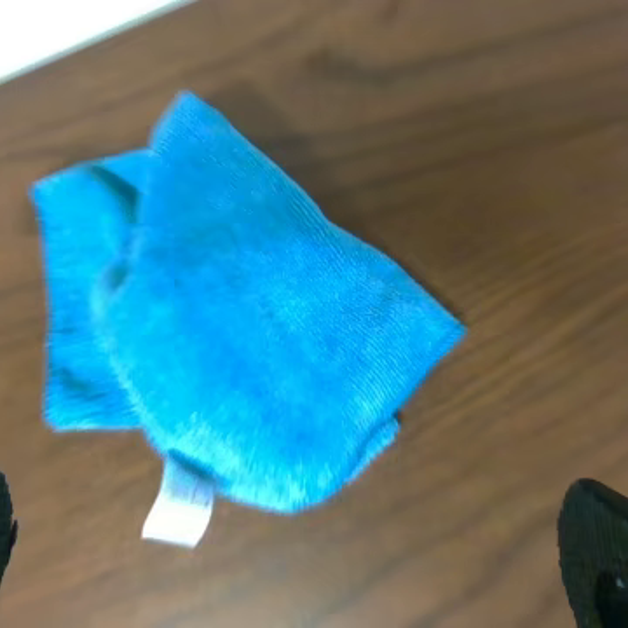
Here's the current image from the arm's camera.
To reach the small sky-blue knitted fabric cloth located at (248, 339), the hand has to go left.
Looking down the gripper's axis, the fingertips are behind the white label by 8.5 centimeters.
The forward offset of the small sky-blue knitted fabric cloth from the gripper's fingertips along the tool axis is 12.4 centimeters.
The lateral move that lines the hand up with the white label is 3.8 centimeters left.
